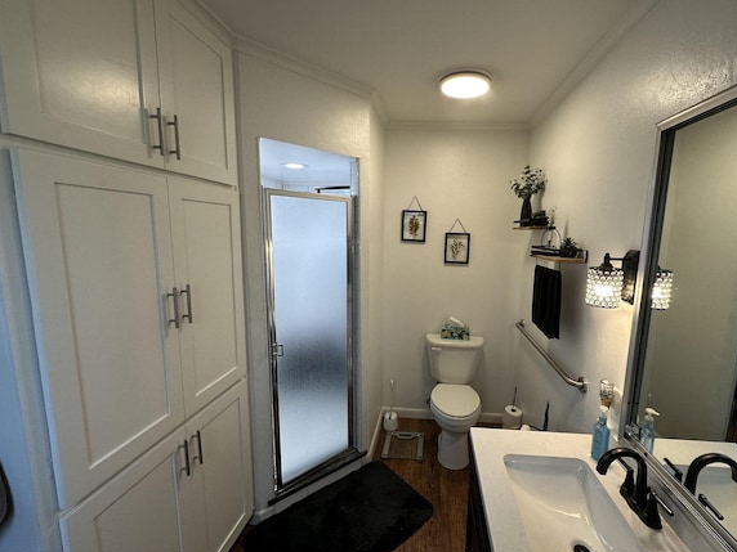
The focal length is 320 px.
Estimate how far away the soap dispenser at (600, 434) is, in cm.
118.0
